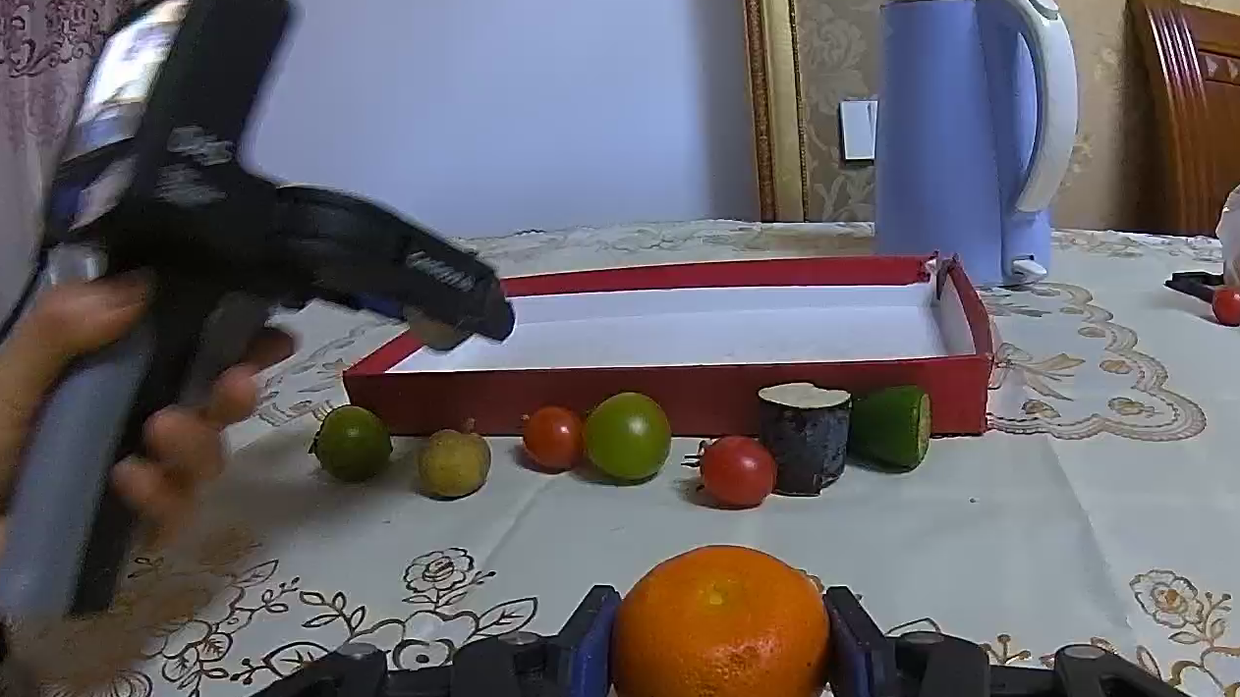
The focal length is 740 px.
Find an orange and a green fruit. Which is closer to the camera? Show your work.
Orange: pixel (719, 634), depth ≈ 11.3 cm
Green fruit: pixel (627, 431), depth ≈ 28.3 cm
Compare the depths: 11.3 < 28.3
Closer to the camera: orange
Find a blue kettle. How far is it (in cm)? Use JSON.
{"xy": [976, 121], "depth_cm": 48.5}
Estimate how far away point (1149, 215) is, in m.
1.04
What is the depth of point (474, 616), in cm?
21.9
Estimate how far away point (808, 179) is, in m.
1.06
